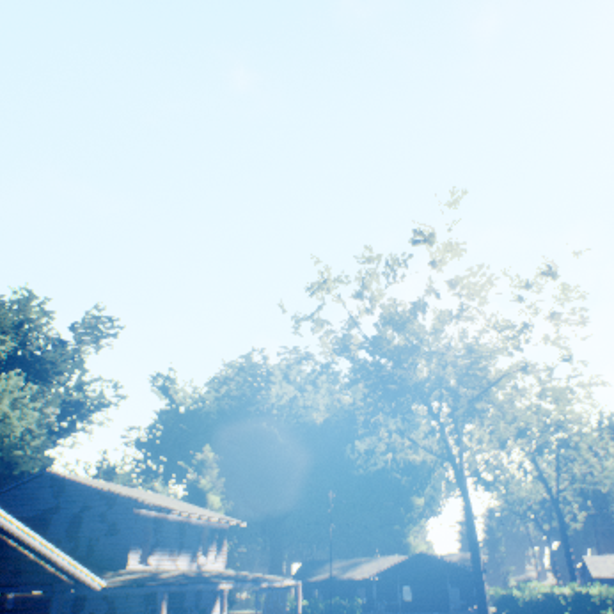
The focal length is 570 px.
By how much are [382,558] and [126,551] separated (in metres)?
44.2

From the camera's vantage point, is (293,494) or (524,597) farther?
(293,494)

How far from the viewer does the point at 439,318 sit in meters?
32.2

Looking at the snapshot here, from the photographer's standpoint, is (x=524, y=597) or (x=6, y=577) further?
(x=524, y=597)

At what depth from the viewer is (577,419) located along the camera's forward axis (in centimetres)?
5391

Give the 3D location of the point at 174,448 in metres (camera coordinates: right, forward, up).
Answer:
(-17.33, 79.12, -19.71)

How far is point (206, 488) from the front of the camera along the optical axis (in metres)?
61.4

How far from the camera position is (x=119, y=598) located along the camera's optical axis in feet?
86.7

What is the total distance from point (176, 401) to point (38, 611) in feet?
192

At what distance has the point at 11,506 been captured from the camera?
30915mm

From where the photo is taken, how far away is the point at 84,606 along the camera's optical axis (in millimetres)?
24361

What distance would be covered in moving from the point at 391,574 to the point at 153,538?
3347cm

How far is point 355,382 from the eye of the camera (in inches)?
1262

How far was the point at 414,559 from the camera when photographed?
2141 inches

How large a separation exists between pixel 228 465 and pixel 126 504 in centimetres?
4931

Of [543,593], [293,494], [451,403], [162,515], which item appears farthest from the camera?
[293,494]

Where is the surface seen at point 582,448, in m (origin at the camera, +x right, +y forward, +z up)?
(28.53, 54.09, -14.68)

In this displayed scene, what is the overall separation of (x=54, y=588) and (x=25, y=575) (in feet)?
3.71

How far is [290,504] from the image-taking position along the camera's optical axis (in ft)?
243

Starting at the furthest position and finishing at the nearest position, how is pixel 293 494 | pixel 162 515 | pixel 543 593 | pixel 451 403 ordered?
pixel 293 494 > pixel 543 593 > pixel 451 403 > pixel 162 515

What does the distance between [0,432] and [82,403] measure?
31.0ft

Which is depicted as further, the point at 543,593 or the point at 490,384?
the point at 543,593

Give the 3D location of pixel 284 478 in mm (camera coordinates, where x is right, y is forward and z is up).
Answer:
(-2409, 73387, -22683)
